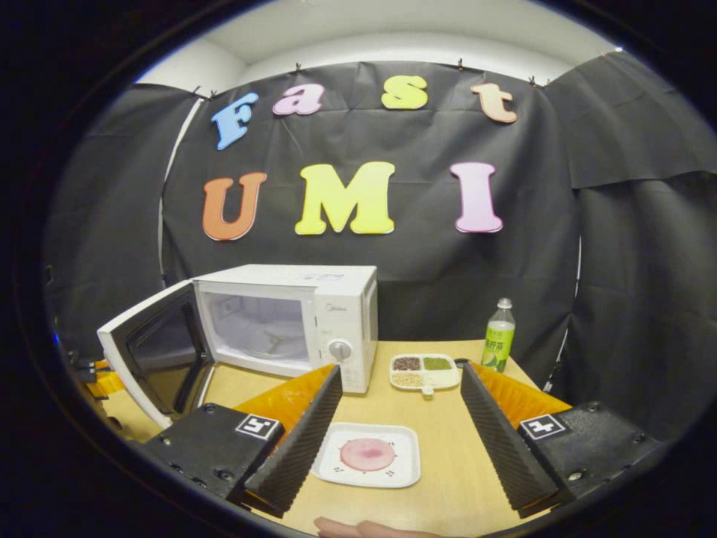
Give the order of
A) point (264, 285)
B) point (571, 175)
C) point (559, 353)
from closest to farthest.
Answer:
point (264, 285), point (571, 175), point (559, 353)

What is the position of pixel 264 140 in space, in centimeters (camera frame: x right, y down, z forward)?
(-41.6, -59.5, 80.2)

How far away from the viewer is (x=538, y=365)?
0.732 m

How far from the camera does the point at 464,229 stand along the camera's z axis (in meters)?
0.751

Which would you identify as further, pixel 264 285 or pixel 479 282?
pixel 479 282

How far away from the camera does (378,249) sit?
81.8cm

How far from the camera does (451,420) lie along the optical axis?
318mm

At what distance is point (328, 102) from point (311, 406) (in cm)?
110.9

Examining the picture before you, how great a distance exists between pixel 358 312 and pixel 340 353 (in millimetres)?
92

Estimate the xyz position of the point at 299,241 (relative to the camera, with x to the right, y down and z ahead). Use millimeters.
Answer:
(-216, -110, 847)

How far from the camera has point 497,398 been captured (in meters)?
0.085

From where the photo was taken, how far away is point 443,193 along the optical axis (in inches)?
29.76

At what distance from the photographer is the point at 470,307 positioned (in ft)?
2.536

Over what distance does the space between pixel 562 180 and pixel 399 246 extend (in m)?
0.733

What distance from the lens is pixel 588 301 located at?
0.549 m

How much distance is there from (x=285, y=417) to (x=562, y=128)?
1251 mm

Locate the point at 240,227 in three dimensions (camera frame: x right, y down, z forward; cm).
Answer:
(-46.3, -17.9, 83.6)

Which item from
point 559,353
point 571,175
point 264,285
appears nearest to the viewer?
point 264,285

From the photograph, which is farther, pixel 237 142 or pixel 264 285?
pixel 237 142

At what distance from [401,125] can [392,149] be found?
0.428 feet

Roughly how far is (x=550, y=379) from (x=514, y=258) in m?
0.710

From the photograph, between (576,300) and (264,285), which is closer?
(264,285)

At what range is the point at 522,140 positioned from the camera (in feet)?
2.091
